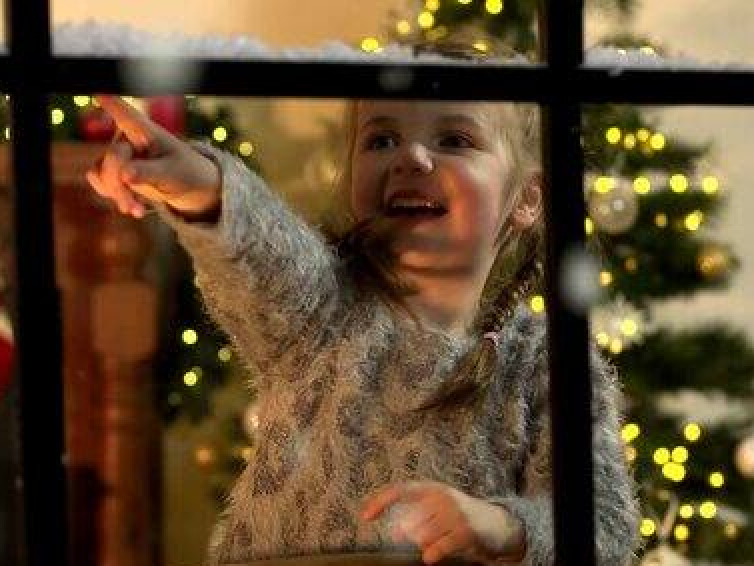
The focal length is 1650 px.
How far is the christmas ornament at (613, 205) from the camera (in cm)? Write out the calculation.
Edge pixels: (613, 177), (613, 234)
True span ≈ 11.2 cm
Apparent span = 234 - 177 = 57 px
Distance from the camera = focal length * true span / apparent span = 1650 * 11.2 / 57 = 324.2 cm
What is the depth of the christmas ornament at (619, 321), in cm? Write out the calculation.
Edge pixels: (619, 297), (619, 353)
True span ≈ 11.4 cm
Apparent span = 353 - 297 = 56 px
Distance from the camera = focal length * true span / apparent span = 1650 * 11.4 / 56 = 335.9 cm
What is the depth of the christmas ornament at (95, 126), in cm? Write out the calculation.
Edge pixels: (79, 127), (115, 127)
True span ≈ 8.2 cm
Apparent span = 115 - 79 = 36 px
Distance from the camera = focal length * true span / apparent span = 1650 * 8.2 / 36 = 375.8 cm
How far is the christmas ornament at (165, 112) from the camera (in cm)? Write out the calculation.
Edge pixels: (146, 110), (186, 110)
True span ≈ 8.4 cm
Apparent span = 186 - 146 = 40 px
Distance from the camera = focal length * true span / apparent span = 1650 * 8.4 / 40 = 346.5 cm
